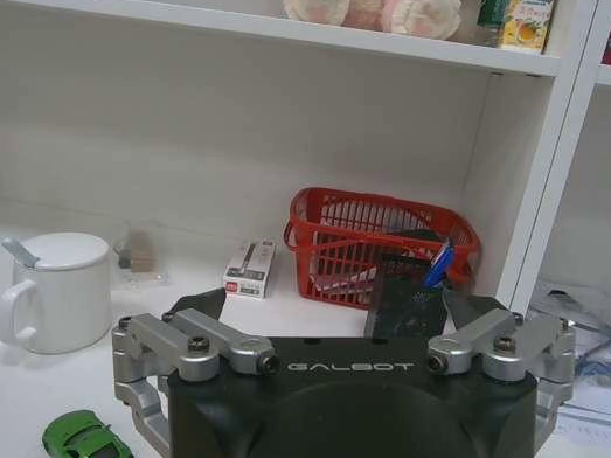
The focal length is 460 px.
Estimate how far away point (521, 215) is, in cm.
48.4
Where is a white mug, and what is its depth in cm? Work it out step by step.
Pixel: (54, 311)
Edges: (54, 234), (54, 353)
Size in the image = 353 − 234 = 119 px
Physical size ≈ 12.0 cm
Depth = focal length × physical size ÷ size in the image = 460 × 12.0 ÷ 119 = 46.4 cm
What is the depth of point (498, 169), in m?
0.575
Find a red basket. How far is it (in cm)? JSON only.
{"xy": [339, 233], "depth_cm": 56.3}
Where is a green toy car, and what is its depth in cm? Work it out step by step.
Pixel: (77, 441)
Edges: (42, 439), (119, 439)
Size in the image = 119 − 42 = 77 px
Physical size ≈ 6.0 cm
Depth = focal length × physical size ÷ size in the image = 460 × 6.0 ÷ 77 = 35.8 cm
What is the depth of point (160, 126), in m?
0.746
